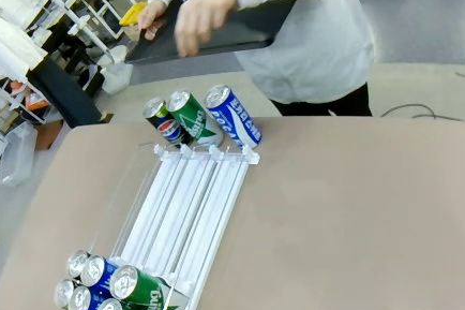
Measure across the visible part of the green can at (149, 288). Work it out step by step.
Actual size ≈ 5.4 cm
Opposite edges: (139, 309), (156, 276)
Size in the image = √((156 − 139)² + (309 − 276)²) = 37 px
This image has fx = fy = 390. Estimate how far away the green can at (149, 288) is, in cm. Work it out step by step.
Distance from the camera = focal length × actual size ÷ size in the image = 390 × 5.4 ÷ 37 = 56.9 cm
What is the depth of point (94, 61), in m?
3.19
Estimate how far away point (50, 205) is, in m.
0.97
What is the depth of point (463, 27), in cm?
174.8
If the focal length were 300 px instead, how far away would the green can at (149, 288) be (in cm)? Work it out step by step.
Distance from the camera = focal length × actual size ÷ size in the image = 300 × 5.4 ÷ 37 = 43.8 cm
